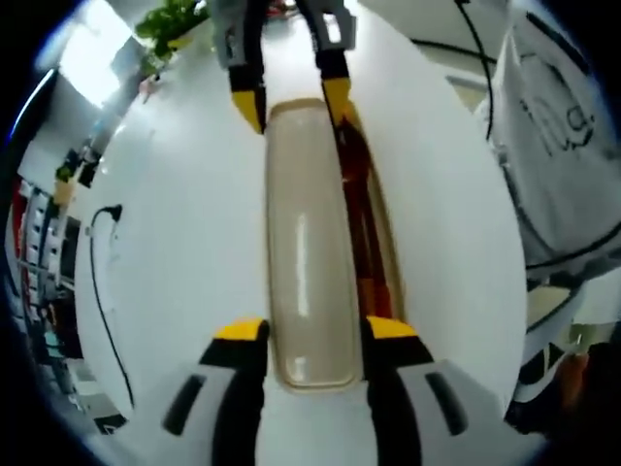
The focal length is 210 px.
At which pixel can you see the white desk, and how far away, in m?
(175, 252), 0.192 m

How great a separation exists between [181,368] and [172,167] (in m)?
0.27

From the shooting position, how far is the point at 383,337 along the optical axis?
0.08 meters

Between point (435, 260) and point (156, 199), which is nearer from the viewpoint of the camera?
point (435, 260)

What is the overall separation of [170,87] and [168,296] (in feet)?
2.11

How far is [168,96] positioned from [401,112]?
602 mm

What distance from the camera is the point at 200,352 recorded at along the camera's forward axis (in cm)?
15.4

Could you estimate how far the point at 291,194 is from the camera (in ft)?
0.45

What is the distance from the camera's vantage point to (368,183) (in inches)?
6.05

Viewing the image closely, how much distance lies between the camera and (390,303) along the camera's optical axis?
0.13 metres

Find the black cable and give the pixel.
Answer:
(98,293)

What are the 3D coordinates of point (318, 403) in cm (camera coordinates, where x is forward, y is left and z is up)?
(12.3, -0.2, -14.2)

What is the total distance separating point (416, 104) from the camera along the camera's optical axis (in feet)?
0.58

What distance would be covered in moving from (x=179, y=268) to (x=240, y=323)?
14.5cm

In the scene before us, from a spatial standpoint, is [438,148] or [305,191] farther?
[438,148]

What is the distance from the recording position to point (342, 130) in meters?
0.16

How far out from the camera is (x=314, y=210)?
5.19 inches

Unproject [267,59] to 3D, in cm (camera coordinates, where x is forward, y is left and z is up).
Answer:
(27.5, 9.4, 32.6)

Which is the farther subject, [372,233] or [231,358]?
[372,233]
